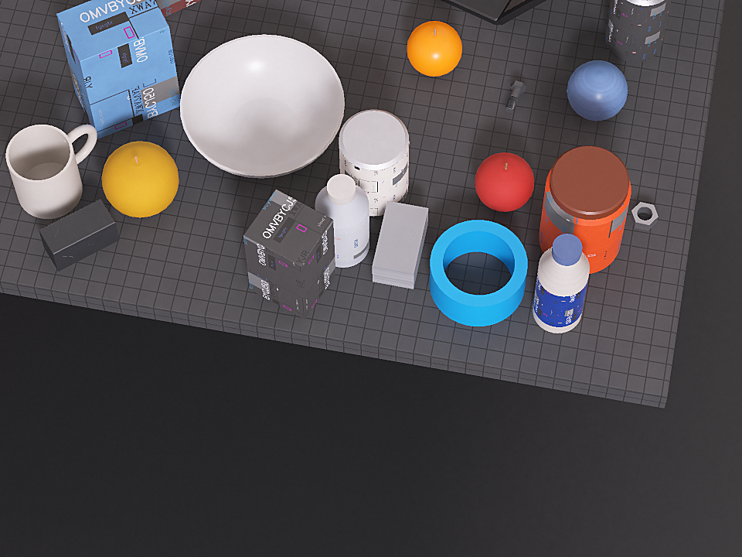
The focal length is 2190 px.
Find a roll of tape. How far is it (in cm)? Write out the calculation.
Pixel: (485, 242)
Endpoints: (478, 220), (478, 326)
Apparent span = 326 - 220 = 106 px
Actual span: about 11.3 cm
Distance from the camera = focal length * actual span / apparent span = 2190 * 11.3 / 106 = 233.5 cm
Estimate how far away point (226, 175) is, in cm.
241.0
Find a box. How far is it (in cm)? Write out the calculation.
Pixel: (79, 234)
Endpoints: (46, 252), (112, 218)
Apparent span = sqrt((112 - 46)^2 + (252 - 218)^2) = 74 px
Actual span: about 7.9 cm
Distance from the camera = focal length * actual span / apparent span = 2190 * 7.9 / 74 = 233.8 cm
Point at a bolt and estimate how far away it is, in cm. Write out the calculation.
Pixel: (515, 95)
Endpoints: (509, 112), (520, 81)
Apparent span = sqrt((520 - 509)^2 + (112 - 81)^2) = 33 px
Actual span: about 3.9 cm
Distance from the camera = focal length * actual span / apparent span = 2190 * 3.9 / 33 = 258.8 cm
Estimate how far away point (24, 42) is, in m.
2.489
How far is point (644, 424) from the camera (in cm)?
326.6
